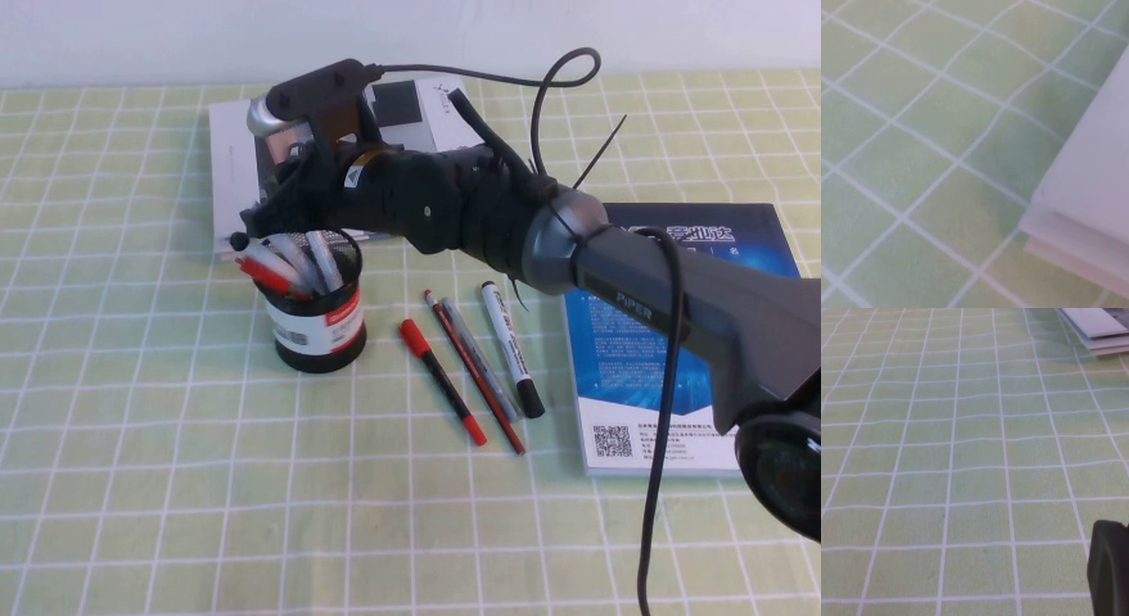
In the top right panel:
So how far away from us is point (951,150) in this picture?

29.4 cm, roughly.

Please give distance of point (863,221) from point (1073,195).

Straight line: 10.3 cm.

closest to cam between point (1030,158) and point (1041,229)?

That would be point (1041,229).

From the camera's point of view, is point (1003,182) or point (1073,195) farther away?

The more distant is point (1003,182).

I'd like the distance from the camera to point (997,264).

That's 25.1 cm.

I'm checking: point (863,221) further than 40 cm from the camera? Answer yes or no.

no

Point (1030,158) is how far from point (1041,229)?

I get 5.4 cm.

How far is it from point (1003,182) over to point (951,150)?

approx 3.4 cm

